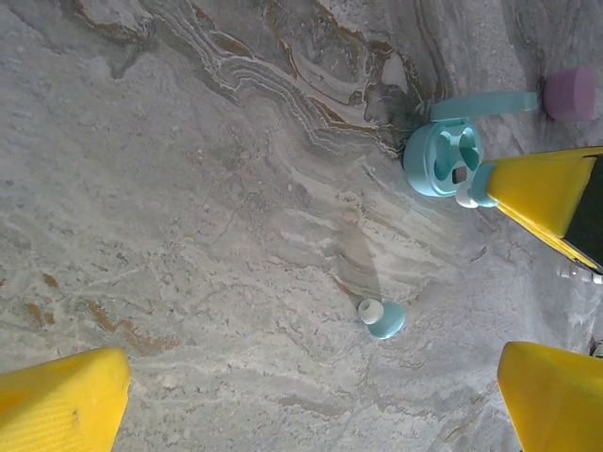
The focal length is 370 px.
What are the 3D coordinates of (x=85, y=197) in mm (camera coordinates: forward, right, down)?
(108, -65, -9)

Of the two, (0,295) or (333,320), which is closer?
(0,295)

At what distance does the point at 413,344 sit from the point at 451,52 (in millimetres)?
178

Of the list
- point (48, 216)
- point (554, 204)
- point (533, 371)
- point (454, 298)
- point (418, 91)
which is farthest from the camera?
point (454, 298)

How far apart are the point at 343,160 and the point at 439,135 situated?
56 mm

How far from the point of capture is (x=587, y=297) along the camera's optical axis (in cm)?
46.4

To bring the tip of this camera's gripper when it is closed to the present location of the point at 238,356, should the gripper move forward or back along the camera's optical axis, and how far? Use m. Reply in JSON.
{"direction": "forward", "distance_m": 0.053}

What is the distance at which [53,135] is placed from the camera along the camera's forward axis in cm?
10.1

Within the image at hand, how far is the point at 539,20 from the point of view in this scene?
29.8cm

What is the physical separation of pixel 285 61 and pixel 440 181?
0.10m

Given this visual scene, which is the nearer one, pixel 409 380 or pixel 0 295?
pixel 0 295

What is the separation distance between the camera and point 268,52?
0.466ft

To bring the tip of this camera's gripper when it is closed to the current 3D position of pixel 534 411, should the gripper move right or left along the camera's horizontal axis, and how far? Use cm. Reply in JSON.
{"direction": "right", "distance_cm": 4.9}

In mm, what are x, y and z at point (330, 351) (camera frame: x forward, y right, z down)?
(178, 12, 60)

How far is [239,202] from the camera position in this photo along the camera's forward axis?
14.0cm

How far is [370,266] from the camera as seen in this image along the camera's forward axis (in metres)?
0.19

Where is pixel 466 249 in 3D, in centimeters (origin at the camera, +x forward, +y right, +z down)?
(25.4, 11.1, 1.6)

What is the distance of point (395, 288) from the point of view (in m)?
0.21

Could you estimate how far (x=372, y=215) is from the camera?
18.9 cm

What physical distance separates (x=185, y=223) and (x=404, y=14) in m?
0.16

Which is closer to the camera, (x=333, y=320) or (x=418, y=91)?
(x=333, y=320)

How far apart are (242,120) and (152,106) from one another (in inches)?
1.29

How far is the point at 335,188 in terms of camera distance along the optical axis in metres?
0.17

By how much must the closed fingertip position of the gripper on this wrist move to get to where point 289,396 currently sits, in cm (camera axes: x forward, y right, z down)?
(7.2, -0.9, 4.1)

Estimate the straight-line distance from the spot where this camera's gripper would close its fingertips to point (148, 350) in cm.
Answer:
6.2

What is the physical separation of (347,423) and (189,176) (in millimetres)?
149

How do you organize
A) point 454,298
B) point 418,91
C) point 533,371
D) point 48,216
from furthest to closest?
point 454,298
point 418,91
point 48,216
point 533,371
